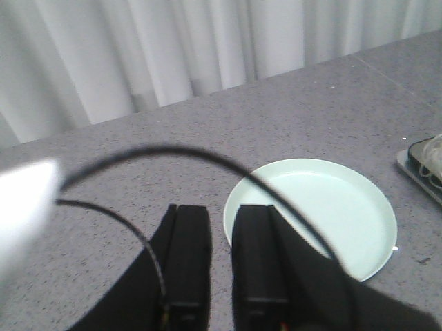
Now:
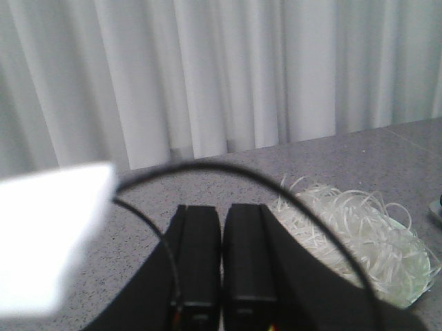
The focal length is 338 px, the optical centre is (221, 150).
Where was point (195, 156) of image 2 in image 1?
[159, 102]
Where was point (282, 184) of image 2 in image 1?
[253, 134]
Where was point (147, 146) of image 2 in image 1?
[105, 98]
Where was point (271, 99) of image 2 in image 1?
[236, 35]
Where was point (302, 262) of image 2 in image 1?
on the gripper
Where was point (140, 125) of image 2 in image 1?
[93, 77]
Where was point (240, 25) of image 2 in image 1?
out of view
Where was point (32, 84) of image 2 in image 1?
out of view
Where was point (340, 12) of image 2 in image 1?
out of view
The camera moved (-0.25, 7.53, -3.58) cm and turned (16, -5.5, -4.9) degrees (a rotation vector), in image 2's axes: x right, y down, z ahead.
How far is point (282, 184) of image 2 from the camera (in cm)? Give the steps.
Match in image 1: (253, 134)
Lens distortion: small
With the camera's turn undone = (253, 134) rotated by (-16, 5.5, 4.9) degrees = (285, 235)
Disparity in y = 235 − 184 = 51 px
Pixels from centre = 235 − 150 = 85 px
Depth = (focal length × move down − pixels from centre × move ahead) ÷ disparity = (338 × 7.53 − 85 × (-3.58)) ÷ 51 = (2545.14 − (-304.3)) ÷ 51 = 2849.44 ÷ 51 = 55.9 cm
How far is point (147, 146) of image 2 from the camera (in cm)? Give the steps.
Match in image 1: (105, 98)
Lens distortion: small
With the camera's turn undone = (105, 98) rotated by (-16, 5.5, 4.9) degrees = (142, 185)
Disparity in y = 185 − 146 = 39 px
Pixels from centre = 185 − 150 = 35 px
Depth = (focal length × move down − pixels from centre × move ahead) ÷ disparity = (338 × 7.53 − 35 × (-3.58)) ÷ 39 = (2545.14 − (-125.3)) ÷ 39 = 2670.44 ÷ 39 = 68.5 cm
